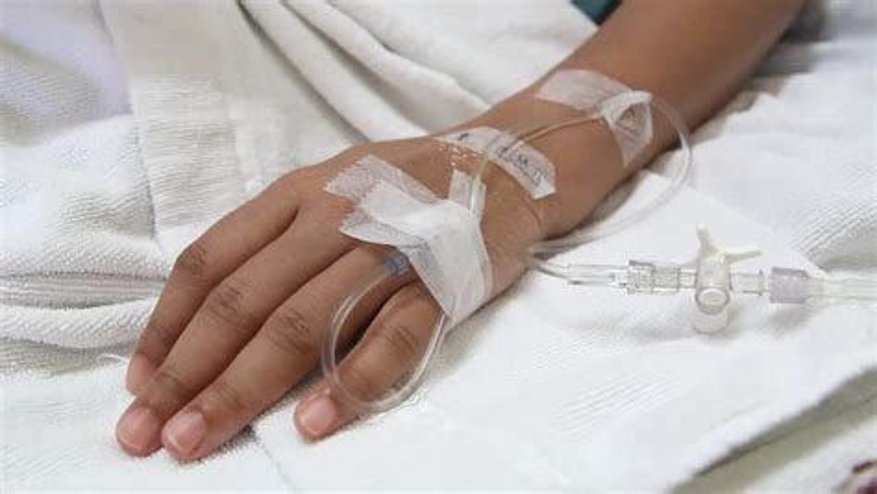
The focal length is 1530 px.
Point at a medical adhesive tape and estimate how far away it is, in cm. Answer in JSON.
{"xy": [420, 230], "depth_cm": 56.9}
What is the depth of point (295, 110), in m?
0.689
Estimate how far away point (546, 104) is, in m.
0.673
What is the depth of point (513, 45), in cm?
72.5
